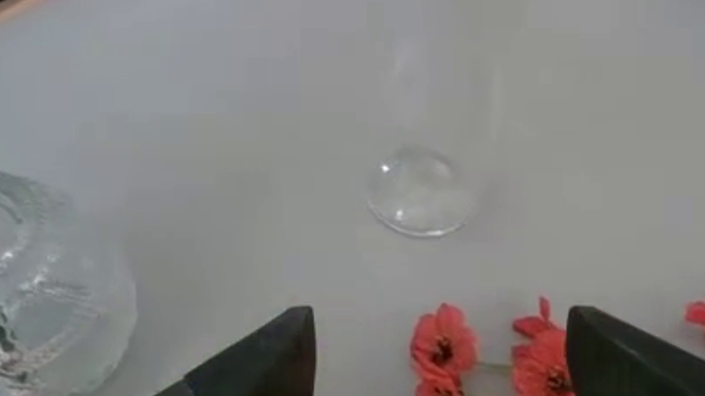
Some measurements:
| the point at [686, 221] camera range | 29.0 centimeters. |
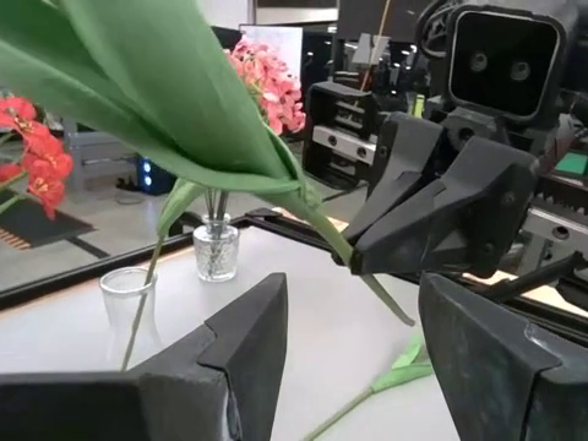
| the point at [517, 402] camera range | 6.1 centimeters. |
